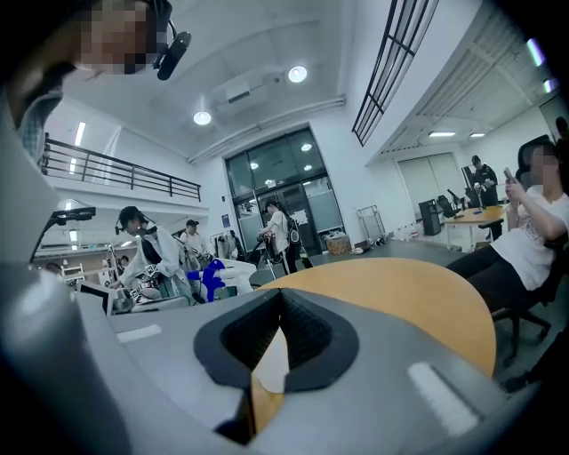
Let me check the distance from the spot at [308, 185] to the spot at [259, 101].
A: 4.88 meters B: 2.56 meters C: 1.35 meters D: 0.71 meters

B

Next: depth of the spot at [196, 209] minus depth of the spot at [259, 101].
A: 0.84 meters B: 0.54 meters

A

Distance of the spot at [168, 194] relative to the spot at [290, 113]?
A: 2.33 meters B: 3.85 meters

B

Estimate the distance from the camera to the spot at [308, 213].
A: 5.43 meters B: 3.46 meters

B

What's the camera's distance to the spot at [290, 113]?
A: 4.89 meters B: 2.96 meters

B

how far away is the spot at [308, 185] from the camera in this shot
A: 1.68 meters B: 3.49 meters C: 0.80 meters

B

